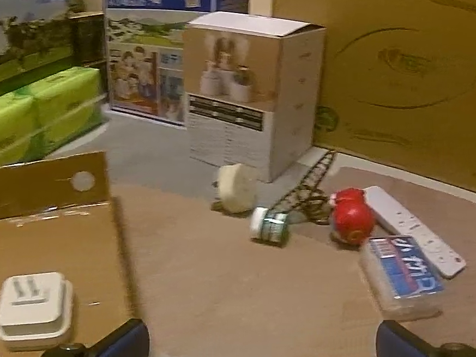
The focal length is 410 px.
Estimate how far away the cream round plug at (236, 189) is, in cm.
43.4
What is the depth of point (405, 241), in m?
0.37
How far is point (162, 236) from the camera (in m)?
0.40
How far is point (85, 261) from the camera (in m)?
0.36
